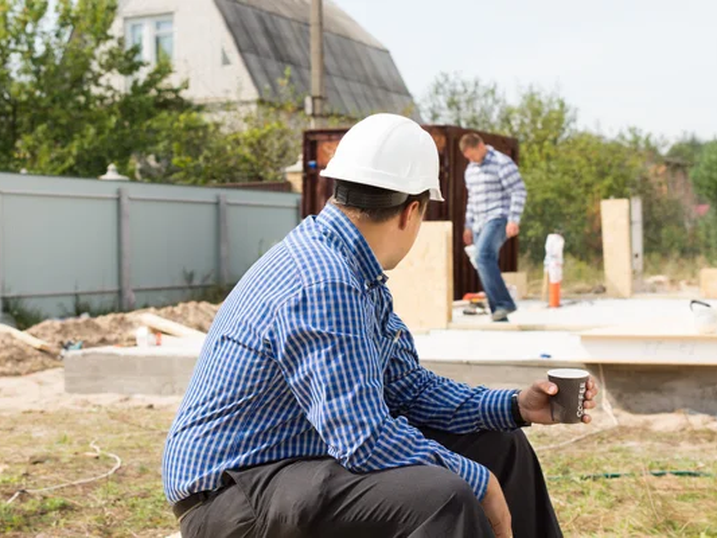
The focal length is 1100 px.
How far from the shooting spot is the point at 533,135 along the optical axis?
2524 cm

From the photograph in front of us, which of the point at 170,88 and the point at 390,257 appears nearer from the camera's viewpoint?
the point at 390,257

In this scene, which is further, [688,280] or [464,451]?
[688,280]

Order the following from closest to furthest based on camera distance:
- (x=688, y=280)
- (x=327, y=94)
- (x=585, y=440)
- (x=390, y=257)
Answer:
(x=390, y=257)
(x=585, y=440)
(x=688, y=280)
(x=327, y=94)

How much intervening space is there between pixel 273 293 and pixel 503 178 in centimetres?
812

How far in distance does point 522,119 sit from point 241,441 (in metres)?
23.6

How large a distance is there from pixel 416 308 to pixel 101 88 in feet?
58.7

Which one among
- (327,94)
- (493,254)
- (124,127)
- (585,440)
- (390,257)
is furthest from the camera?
(327,94)

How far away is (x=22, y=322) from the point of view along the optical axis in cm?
1272

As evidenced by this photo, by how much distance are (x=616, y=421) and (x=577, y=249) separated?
1466cm

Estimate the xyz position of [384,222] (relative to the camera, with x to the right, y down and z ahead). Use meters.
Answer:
(0.06, -0.12, 2.72)

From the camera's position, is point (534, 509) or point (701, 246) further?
point (701, 246)

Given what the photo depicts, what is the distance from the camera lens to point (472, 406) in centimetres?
311

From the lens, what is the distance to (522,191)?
413 inches

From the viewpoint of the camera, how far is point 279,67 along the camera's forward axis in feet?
93.2

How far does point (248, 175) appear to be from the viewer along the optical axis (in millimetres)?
24083

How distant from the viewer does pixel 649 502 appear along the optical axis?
185 inches

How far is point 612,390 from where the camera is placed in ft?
23.2

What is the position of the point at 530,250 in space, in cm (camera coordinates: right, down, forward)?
(327, -35, 2084)

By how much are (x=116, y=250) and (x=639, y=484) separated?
35.5ft

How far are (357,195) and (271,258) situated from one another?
27 centimetres

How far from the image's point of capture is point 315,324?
2426mm

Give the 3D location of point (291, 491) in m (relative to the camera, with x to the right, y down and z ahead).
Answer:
(-0.15, 0.51, 2.50)
